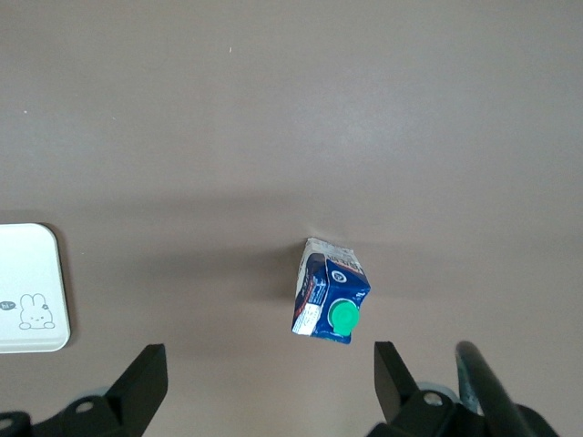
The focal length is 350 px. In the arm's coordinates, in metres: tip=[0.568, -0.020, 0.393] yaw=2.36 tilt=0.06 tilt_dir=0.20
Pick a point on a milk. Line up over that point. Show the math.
Milk: pixel (329, 302)
Where the gripper would land: (292, 215)
Offset right in the image ≈ 0.043 m
Offset up in the image ≈ -0.065 m
Image right, in the arm's axes = (cos(yaw), sin(yaw)) = (cos(2.36), sin(2.36)) = (-0.710, 0.704)
Image up, in the arm's axes = (-sin(yaw), cos(yaw)) = (-0.704, -0.710)
Move = offset right · image right + offset up · image up = 0.043 · (-0.710, 0.704) + (-0.065) · (-0.704, -0.710) = (0.015, 0.076) m
New position = tip + move = (0.568, -0.020) + (0.015, 0.076) = (0.583, 0.056) m
Distance to move = √(0.015² + 0.076²) = 0.077 m
Lined up to begin with (within 0.02 m)? 0.077 ≥ 0.02, so no
